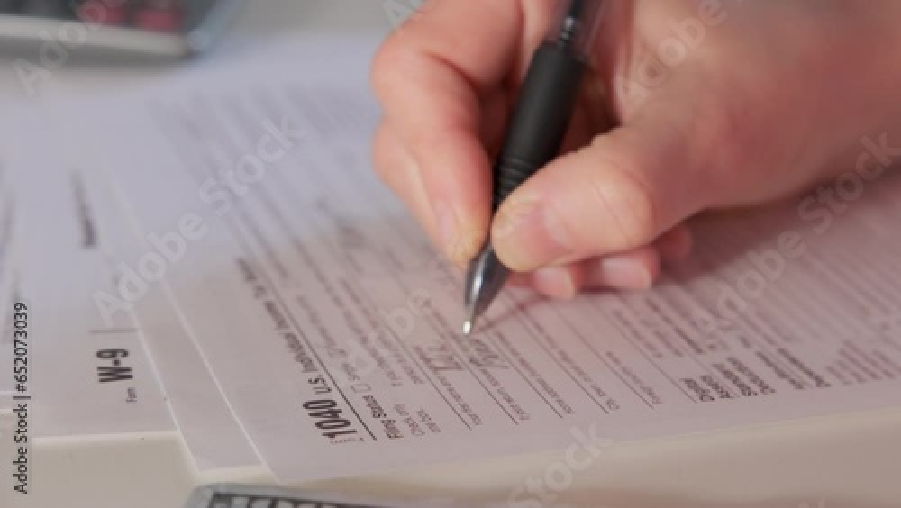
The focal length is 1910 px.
Question: What's the actual width across the metal pen nib @ (482, 285)?
Answer: 7 mm.

Question: I need the width of the pen grip @ (539, 117).
Answer: 12 mm.

Question: What is the distance between the camera and the pen grip @ (539, 117)?
Answer: 405 mm.

Question: I want to know how far the metal pen nib @ (482, 285) is from the pen grip @ (539, 117).
Answer: 39 mm.

Question: What is the longest dimension of the pen grip @ (539, 117)?
Answer: 37 mm.

Question: Please tell me the depth of the metal pen nib @ (482, 285) as seen from the camera.
Answer: 395 mm.

